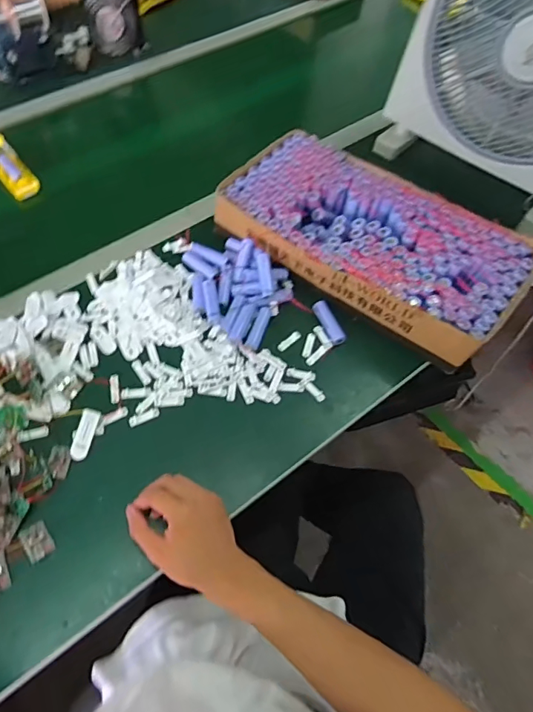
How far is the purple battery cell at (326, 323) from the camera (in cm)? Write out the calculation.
Edges: (316, 302), (340, 344)
Real size ~ 6.9 cm
Size in the image = sqrt((340 - 316)**2 + (344 - 302)**2) = 48 px
Focal length ~ 470 px
Depth = focal length * real size / size in the image = 470 * 6.9 / 48 = 67.6 cm
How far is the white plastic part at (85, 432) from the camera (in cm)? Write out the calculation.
Edges: (95, 410), (74, 461)
Real size ~ 6.7 cm
Size in the image = sqrt((95 - 74)**2 + (461 - 410)**2) = 55 px
Depth = focal length * real size / size in the image = 470 * 6.7 / 55 = 57.3 cm
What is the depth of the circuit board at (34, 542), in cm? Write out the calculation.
Edges: (26, 526), (44, 559)
Real size ~ 4.0 cm
Size in the image = sqrt((44 - 26)**2 + (559 - 526)**2) = 38 px
Depth = focal length * real size / size in the image = 470 * 4.0 / 38 = 49.5 cm
